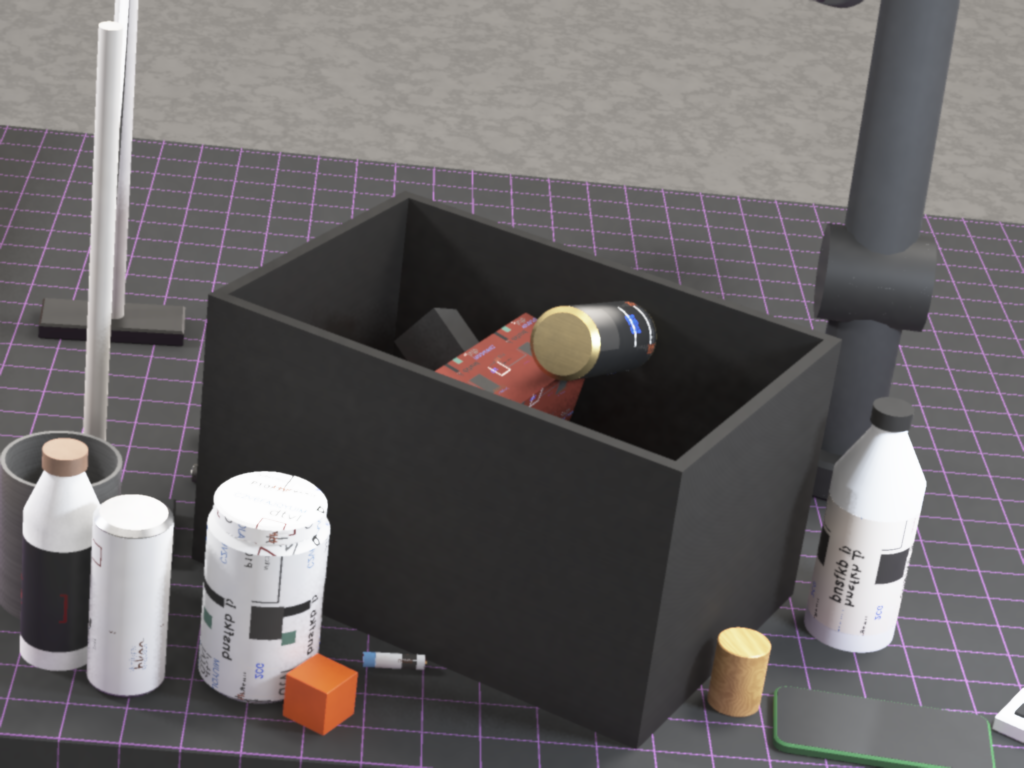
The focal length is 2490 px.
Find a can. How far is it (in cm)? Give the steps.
Position in the image: (129, 595)
Edge pixels: (123, 697), (134, 495)
Apparent size = √((134 - 123)² + (697 - 495)²) = 202 px
Actual size ≈ 14.0 cm
Depth = focal length × actual size / apparent size = 2490 × 14.0 / 202 = 172.6 cm
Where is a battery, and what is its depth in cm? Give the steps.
Position in the image: (394, 660)
Edge pixels: (362, 659), (426, 662)
Apparent size = √((426 - 362)² + (662 - 659)²) = 64 px
Actual size ≈ 4.5 cm
Depth = focal length × actual size / apparent size = 2490 × 4.5 / 64 = 175.1 cm
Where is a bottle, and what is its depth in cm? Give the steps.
Position in the image: (58, 560)
Edge pixels: (48, 669), (67, 438)
Apparent size = √((67 - 48)² + (669 - 438)²) = 232 px
Actual size ≈ 16.6 cm
Depth = focal length × actual size / apparent size = 2490 × 16.6 / 232 = 178.2 cm
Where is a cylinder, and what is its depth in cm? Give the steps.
Position in the image: (738, 672)
Edge pixels: (731, 715), (746, 629)
Apparent size = √((746 - 731)² + (715 - 629)²) = 87 px
Actual size ≈ 6.1 cm
Depth = focal length × actual size / apparent size = 2490 × 6.1 / 87 = 174.6 cm
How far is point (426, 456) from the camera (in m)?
1.72
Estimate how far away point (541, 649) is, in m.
1.73
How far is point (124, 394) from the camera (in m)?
2.08
